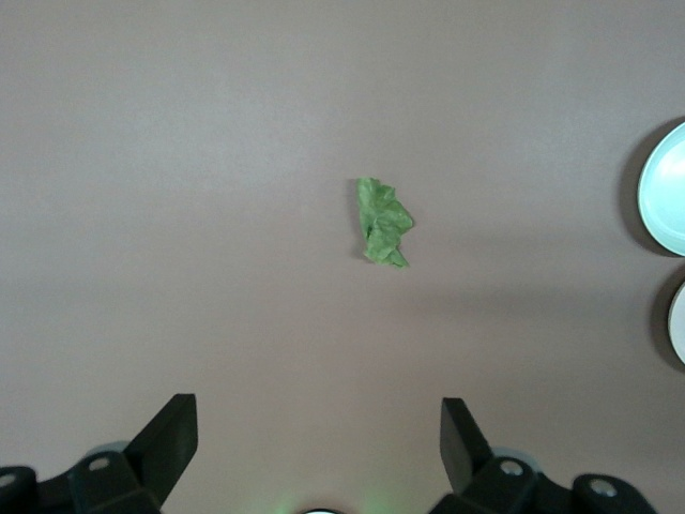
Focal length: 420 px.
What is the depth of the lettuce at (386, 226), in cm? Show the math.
Real span ≈ 12.0 cm
Edge pixels: (381, 182), (391, 264)
Span in the image = √((391 - 381)² + (264 - 182)²) = 83 px
Distance from the camera = focal length · real span / span in the image = 420 · 12.0 / 83 = 60.7 cm
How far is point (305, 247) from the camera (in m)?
0.624
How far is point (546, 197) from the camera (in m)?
0.592
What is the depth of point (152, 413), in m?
0.687
